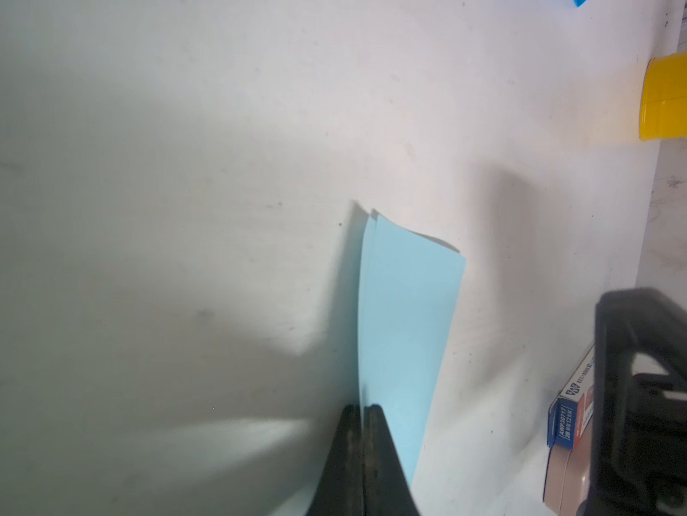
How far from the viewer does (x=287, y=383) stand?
8.4 cm

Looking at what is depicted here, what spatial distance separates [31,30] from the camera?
4.7 cm

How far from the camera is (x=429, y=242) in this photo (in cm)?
10.7

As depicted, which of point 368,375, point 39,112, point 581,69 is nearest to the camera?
point 39,112

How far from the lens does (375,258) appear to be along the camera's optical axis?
0.09m

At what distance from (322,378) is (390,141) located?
0.07m

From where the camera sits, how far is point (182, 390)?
6.8 centimetres

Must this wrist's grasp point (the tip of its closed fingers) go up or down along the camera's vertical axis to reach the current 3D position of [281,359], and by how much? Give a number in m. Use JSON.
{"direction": "up", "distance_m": 0.023}

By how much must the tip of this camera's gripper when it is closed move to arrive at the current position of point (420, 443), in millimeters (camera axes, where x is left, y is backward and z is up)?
(-27, -31, -28)

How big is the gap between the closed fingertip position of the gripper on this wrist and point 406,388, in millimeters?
26

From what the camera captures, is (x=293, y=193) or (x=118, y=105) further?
(x=293, y=193)

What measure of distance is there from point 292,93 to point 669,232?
2.693ft

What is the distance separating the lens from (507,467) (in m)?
0.20

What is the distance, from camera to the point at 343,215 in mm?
84

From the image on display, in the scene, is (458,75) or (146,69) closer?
(146,69)

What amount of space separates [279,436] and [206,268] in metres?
0.05

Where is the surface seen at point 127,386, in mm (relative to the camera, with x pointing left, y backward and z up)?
(43, -62, -24)

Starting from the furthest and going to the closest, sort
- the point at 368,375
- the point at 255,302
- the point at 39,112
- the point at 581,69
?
the point at 581,69, the point at 368,375, the point at 255,302, the point at 39,112

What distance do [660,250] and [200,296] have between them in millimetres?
839

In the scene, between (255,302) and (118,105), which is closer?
(118,105)

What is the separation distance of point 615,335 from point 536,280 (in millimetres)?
102

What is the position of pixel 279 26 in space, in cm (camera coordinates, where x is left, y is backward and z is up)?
(1.4, -6.6, 4.9)

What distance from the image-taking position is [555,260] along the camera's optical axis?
0.20 meters

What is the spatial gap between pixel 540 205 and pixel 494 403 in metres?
0.12

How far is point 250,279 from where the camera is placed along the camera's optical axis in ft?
0.24

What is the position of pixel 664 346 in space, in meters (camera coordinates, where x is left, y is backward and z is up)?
(-0.099, -0.081, -0.025)

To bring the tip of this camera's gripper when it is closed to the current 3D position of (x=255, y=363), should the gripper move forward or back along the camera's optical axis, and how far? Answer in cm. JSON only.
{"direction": "back", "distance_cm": 1.8}
